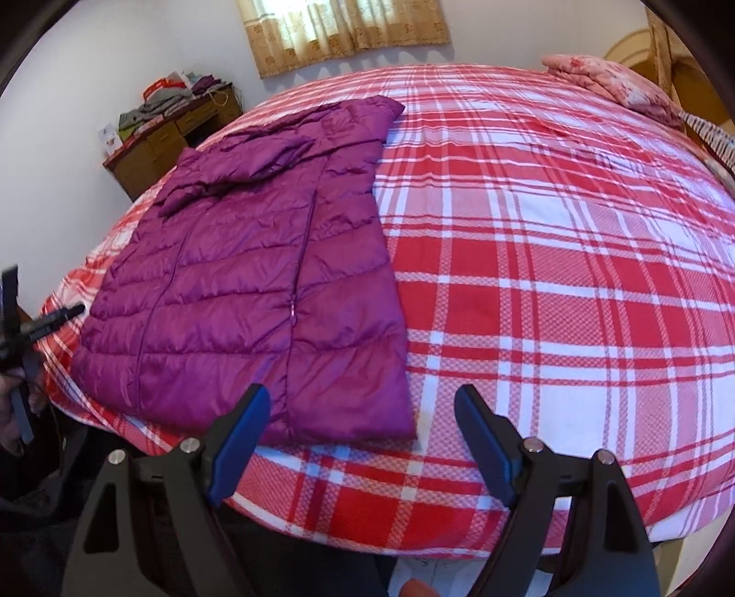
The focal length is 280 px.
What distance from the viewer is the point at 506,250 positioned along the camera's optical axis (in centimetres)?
16.6

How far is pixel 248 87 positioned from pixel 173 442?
276.2 cm

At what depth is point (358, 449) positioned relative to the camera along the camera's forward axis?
13.0 cm

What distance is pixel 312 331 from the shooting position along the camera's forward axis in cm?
15.5

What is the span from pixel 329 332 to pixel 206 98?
2.484 m

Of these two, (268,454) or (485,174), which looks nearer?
(268,454)

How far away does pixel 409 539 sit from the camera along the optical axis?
10.1cm

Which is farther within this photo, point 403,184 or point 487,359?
point 403,184

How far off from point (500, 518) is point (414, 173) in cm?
26.6

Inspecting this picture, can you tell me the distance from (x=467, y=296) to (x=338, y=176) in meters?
0.169

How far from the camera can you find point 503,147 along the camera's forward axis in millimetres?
236

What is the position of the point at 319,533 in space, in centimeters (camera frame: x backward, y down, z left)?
(-11.4, 11.6, 2.0)

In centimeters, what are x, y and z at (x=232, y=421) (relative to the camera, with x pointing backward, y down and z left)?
(-8.3, 3.6, 4.2)

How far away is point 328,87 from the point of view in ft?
2.410

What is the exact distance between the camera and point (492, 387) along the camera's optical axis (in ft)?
0.409

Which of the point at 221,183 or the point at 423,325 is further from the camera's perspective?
the point at 221,183

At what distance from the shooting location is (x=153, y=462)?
0.061 meters
